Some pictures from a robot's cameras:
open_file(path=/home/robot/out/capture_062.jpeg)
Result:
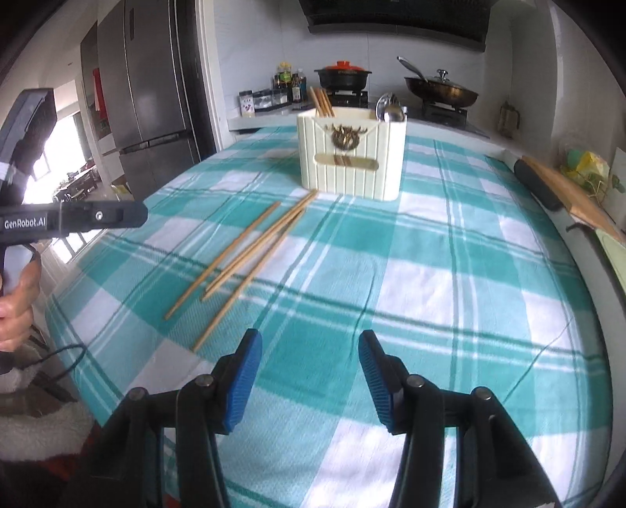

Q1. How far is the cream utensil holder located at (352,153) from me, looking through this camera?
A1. About 30.6 cm

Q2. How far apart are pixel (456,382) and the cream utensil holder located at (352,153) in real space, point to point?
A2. About 30.4 cm

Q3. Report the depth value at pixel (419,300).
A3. About 21.3 cm

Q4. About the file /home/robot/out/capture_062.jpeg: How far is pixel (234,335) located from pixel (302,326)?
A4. About 5.9 cm

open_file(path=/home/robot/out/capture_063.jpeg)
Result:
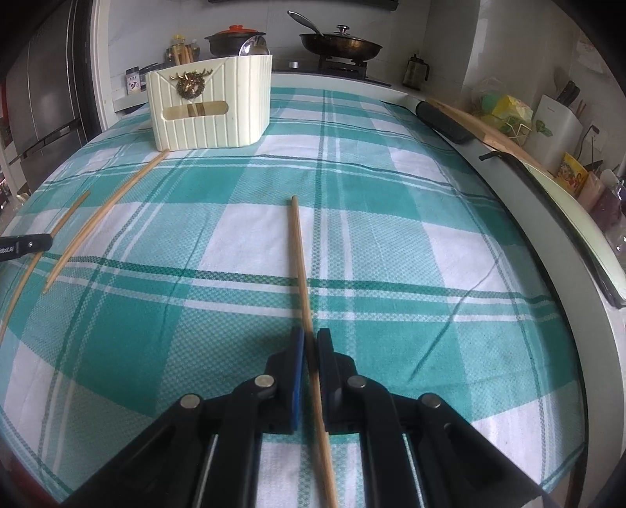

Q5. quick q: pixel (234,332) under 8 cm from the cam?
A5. No

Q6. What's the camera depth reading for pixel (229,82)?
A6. About 20.1 cm

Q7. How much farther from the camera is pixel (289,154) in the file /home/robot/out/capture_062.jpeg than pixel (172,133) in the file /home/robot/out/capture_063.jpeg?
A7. 28.0 cm

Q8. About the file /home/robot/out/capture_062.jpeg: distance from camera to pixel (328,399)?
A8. About 15.5 cm

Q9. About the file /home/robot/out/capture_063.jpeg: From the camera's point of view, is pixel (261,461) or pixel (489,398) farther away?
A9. Pixel (489,398)

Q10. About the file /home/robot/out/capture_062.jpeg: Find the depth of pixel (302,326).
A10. About 20.2 cm

